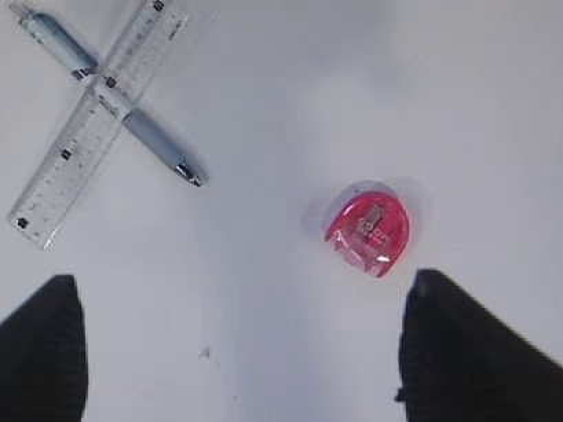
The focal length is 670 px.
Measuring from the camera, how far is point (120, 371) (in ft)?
1.28

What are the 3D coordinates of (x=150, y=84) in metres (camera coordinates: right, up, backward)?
(-0.073, 0.071, -0.370)

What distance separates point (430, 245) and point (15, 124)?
242 mm

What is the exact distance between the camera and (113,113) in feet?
1.20

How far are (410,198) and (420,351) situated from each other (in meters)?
0.25

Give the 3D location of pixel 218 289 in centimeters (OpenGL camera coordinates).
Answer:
(-3.5, -4.3, -37.8)

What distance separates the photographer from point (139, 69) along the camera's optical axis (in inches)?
14.22

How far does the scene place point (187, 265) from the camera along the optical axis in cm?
37.9

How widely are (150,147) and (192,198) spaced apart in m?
0.04

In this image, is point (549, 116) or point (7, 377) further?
point (549, 116)

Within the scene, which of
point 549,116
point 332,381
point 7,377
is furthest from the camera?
point 332,381

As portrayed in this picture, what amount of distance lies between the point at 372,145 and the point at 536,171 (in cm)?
8.2

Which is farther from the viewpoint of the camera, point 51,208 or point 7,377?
point 51,208

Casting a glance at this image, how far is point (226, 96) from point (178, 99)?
0.090ft

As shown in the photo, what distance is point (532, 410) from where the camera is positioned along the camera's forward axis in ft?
0.26

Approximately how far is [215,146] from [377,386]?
155 millimetres

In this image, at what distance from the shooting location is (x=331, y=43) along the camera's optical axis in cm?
35.5

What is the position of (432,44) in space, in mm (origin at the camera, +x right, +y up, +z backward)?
(78, 86, -348)

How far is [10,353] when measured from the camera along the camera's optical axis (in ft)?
0.29

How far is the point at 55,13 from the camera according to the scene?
1.223ft

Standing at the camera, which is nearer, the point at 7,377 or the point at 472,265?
the point at 7,377

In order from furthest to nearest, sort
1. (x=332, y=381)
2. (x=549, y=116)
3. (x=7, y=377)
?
1. (x=332, y=381)
2. (x=549, y=116)
3. (x=7, y=377)

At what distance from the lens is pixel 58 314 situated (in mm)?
103
